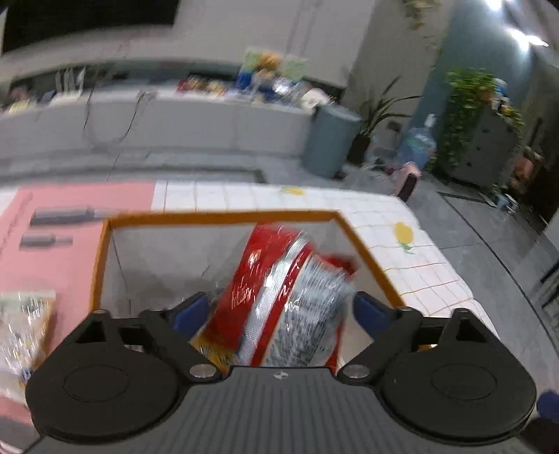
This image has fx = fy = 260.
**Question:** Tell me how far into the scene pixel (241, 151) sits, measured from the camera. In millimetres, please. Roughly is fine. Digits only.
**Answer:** 1436

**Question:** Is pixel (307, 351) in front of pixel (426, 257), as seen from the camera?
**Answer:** yep

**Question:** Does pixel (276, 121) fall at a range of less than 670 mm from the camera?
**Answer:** nope

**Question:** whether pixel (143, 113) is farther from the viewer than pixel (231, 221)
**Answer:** yep

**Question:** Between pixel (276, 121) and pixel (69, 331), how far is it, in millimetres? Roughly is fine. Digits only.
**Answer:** 1398

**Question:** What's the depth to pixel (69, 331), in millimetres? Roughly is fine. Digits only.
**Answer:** 184

